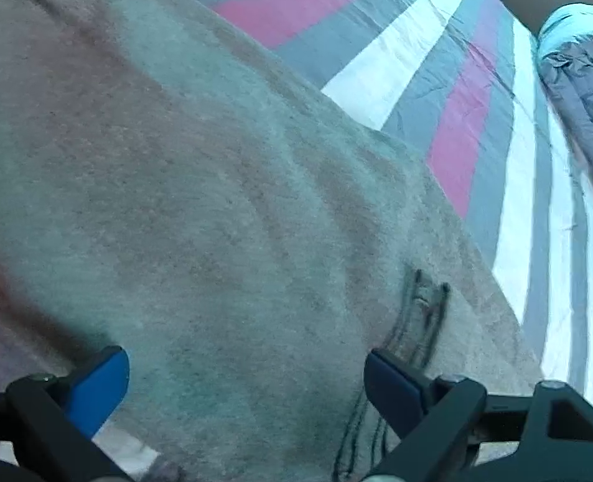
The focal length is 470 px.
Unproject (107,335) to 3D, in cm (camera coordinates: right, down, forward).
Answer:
(-7.0, 3.5, 15.8)

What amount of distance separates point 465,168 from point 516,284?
12.0cm

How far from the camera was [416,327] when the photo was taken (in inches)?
10.13

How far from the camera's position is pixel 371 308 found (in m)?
0.244

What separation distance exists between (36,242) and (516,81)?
78.3cm

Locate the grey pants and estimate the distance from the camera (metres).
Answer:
(111, 173), 0.184 metres

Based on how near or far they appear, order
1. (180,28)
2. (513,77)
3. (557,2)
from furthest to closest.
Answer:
(557,2)
(513,77)
(180,28)

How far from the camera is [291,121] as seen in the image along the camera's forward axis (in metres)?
0.266

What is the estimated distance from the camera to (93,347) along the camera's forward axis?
15.4 cm

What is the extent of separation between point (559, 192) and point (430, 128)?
1.033 feet

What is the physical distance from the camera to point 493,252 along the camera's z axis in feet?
1.273

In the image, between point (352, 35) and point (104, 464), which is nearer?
point (104, 464)

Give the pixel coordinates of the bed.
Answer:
(383, 11)

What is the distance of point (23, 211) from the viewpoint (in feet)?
0.503

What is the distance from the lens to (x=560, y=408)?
3.34 inches

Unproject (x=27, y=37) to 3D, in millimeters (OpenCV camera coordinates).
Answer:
(-122, -97, 172)

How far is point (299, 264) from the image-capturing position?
227 mm

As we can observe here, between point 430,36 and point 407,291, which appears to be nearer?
point 407,291

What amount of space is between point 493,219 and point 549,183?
0.236 meters
